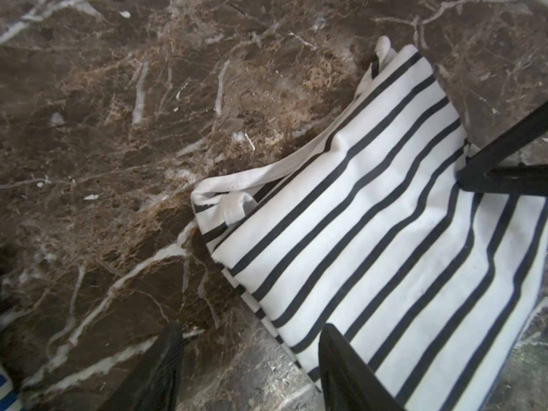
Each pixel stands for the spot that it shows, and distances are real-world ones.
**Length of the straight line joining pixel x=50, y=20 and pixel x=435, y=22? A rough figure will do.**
12 inches

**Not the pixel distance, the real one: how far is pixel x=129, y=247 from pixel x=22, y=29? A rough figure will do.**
6 inches

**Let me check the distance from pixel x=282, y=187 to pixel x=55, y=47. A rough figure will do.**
7 inches

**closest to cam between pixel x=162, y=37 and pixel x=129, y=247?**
pixel x=129, y=247

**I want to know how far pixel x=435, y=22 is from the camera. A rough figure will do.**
9 inches

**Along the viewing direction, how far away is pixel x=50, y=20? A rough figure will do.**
5 inches

